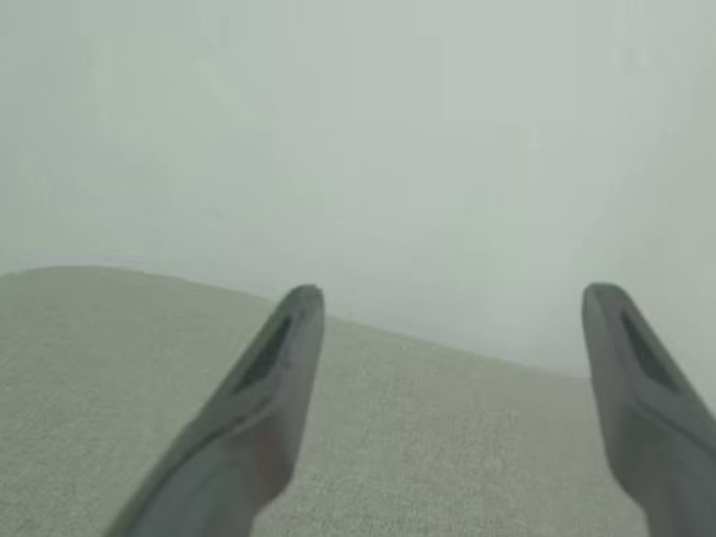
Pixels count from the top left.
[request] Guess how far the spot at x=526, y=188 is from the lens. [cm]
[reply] Its depth is about 58.0 cm.
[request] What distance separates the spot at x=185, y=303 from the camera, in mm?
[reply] Depth: 472 mm.
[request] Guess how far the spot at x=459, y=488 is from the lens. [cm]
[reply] 31.9 cm.
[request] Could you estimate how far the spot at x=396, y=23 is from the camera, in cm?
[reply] Maybe 56.0 cm.
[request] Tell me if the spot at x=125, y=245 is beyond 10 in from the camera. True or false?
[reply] True.
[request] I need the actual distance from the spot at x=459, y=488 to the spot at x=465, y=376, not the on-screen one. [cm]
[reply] Best guess: 12.3 cm.
